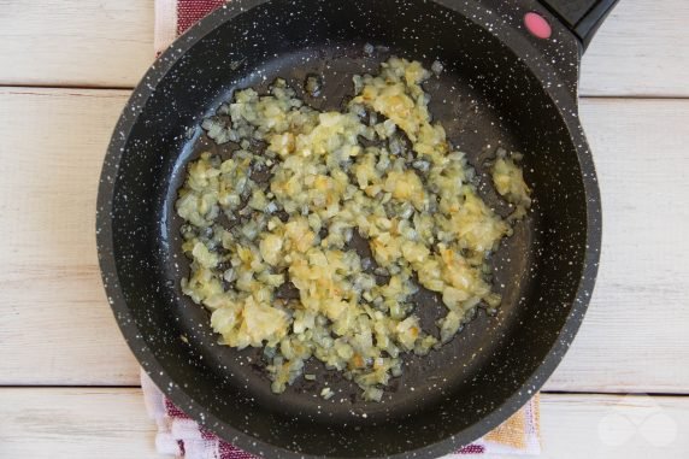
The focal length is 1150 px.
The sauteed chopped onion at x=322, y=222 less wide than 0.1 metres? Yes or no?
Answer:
no
